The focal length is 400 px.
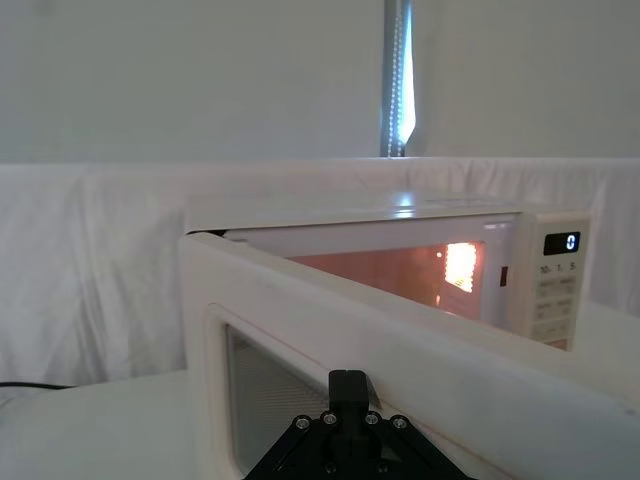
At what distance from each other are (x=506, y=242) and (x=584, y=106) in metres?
0.986

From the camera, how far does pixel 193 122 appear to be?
0.815 meters

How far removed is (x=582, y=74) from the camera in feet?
3.580

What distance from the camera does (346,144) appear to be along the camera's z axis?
933mm

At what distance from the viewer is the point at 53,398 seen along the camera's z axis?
1.703 feet

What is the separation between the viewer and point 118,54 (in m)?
0.735

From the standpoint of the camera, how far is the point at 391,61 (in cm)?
91.9

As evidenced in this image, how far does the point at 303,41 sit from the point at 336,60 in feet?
0.275

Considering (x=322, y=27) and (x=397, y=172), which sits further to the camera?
(x=322, y=27)

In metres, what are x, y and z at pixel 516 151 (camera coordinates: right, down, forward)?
(0.528, -0.241, 1.078)

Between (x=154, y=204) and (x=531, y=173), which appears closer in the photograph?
(x=154, y=204)

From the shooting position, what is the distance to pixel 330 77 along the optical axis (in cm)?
89.1

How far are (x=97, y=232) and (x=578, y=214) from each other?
62.7cm

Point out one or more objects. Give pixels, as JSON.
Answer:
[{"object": "door", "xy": [401, 340]}]

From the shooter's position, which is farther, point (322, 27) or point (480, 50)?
point (480, 50)

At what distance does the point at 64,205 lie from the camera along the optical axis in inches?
21.91

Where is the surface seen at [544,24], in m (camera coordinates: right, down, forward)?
(0.575, -0.559, 1.020)

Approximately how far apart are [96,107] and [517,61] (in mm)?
994
